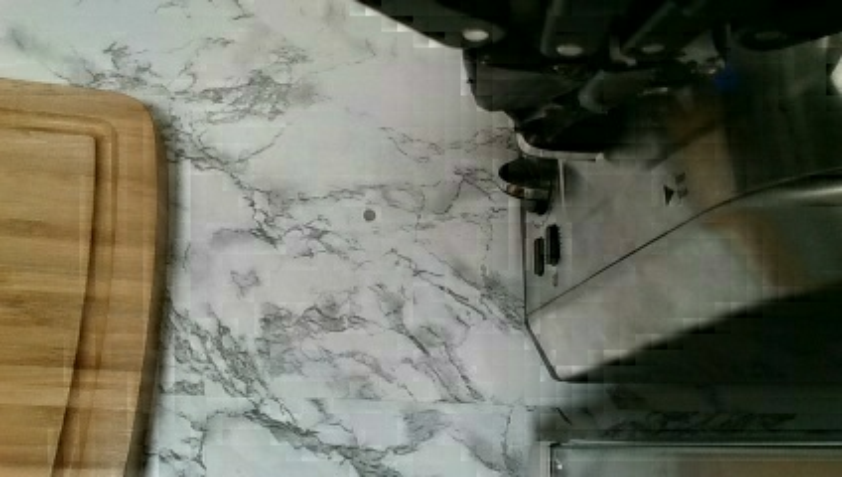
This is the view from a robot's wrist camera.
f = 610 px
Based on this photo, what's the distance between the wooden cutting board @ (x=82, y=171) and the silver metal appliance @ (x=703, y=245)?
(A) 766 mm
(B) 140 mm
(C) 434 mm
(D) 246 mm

D

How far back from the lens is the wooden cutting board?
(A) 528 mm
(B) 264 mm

B

